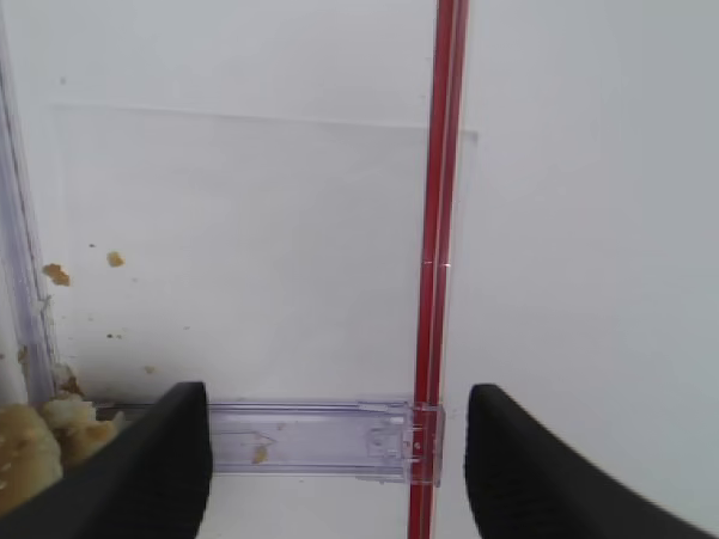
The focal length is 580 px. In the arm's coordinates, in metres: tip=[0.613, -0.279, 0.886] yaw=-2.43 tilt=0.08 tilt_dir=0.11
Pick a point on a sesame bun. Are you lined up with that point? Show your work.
Sesame bun: at (10, 459)
Going straight down, the gripper lands at: (355, 255)
Error right in the image: about -0.097 m
Error up in the image: about -0.039 m
Image right, in the arm's axes = (cos(yaw), sin(yaw)) = (cos(-2.43), sin(-2.43)) = (-0.757, -0.653)
Image up, in the arm's axes = (-sin(yaw), cos(yaw)) = (0.653, -0.757)
Move = error right * image right + error up * image up = -0.097 * (-0.757, -0.653) + (-0.039) * (0.653, -0.757) = (0.048, 0.093) m
Goal = tip + move = (0.613, -0.279) + (0.048, 0.093) = (0.661, -0.186) m
Length of the move = sqrt(0.048^2 + 0.093^2) = 0.105 m
Lined up (within 0.02 m)? 0.105 >= 0.02, so no
